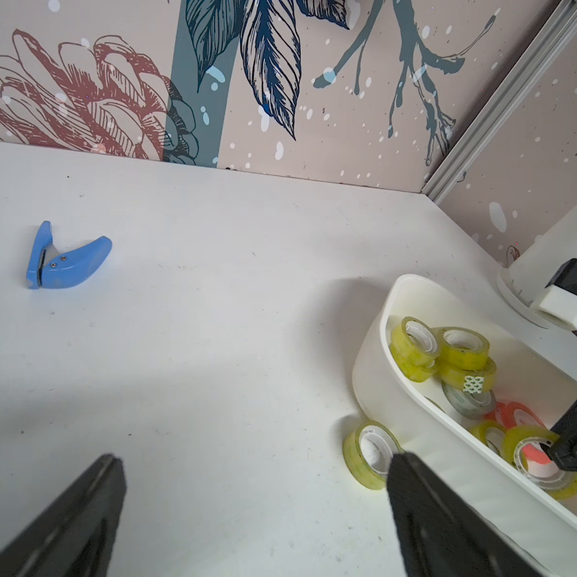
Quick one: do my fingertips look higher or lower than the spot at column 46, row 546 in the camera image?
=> Higher.
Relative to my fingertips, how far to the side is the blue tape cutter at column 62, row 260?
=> Left: 14.9 cm.
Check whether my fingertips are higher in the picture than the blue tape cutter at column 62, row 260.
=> No.
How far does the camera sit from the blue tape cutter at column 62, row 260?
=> Roughly 24.6 cm.
